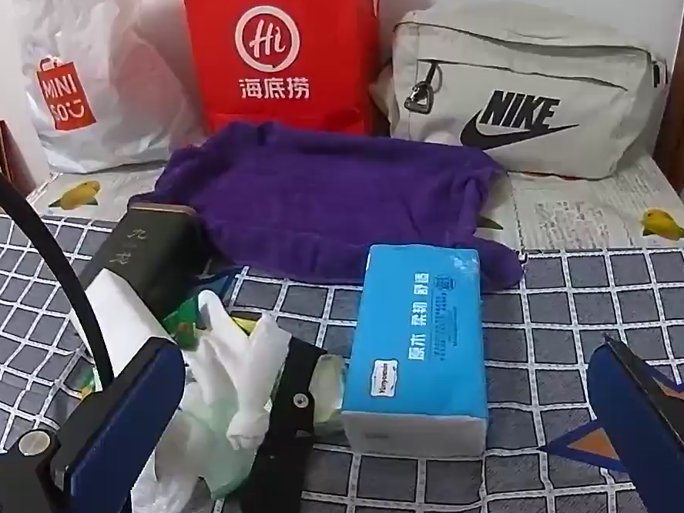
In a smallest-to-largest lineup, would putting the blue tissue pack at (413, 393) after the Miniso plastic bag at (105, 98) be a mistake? yes
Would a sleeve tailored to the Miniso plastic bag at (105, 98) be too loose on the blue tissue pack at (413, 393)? yes
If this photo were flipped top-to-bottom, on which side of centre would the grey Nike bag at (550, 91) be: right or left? right
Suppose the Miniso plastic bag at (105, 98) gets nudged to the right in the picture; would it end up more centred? yes
